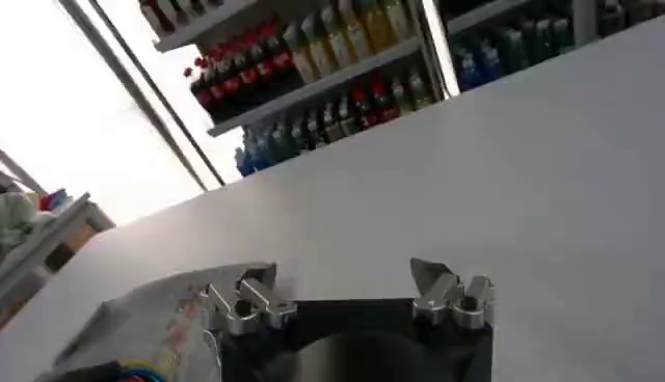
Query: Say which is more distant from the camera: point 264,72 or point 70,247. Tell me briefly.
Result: Depth comparison of point 264,72 and point 70,247: the farther is point 70,247.
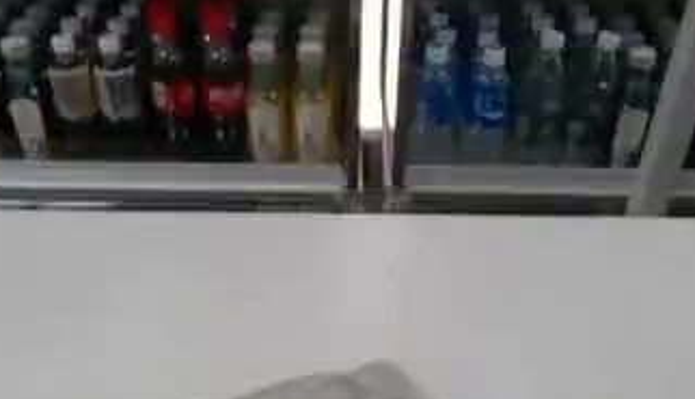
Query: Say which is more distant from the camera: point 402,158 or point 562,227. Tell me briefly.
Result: Depth comparison of point 402,158 and point 562,227: the farther is point 402,158.
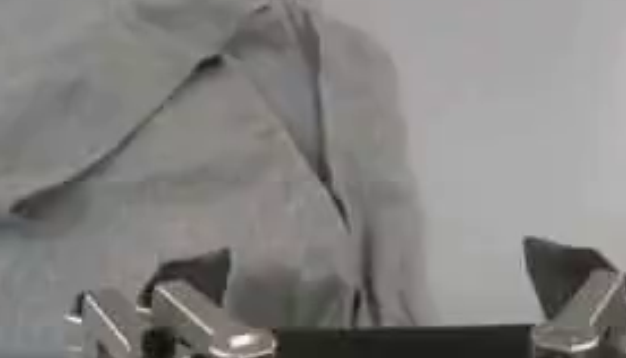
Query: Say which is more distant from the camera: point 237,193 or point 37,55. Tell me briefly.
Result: Depth comparison of point 237,193 and point 37,55: the farther is point 37,55.
